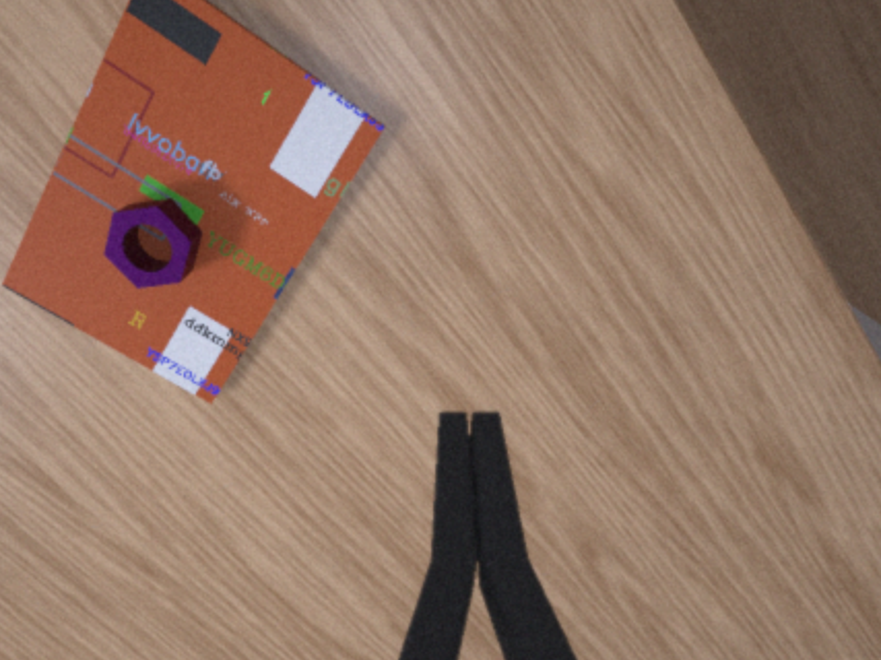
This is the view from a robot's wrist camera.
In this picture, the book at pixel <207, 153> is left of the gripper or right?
Left
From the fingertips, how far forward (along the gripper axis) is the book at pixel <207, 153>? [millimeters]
237 millimeters
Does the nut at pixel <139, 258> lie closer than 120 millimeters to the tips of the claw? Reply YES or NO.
NO
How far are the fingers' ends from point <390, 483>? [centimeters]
31.5 centimeters
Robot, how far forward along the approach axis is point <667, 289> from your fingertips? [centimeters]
21.2 centimeters
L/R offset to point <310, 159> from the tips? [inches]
Left 2.4 inches
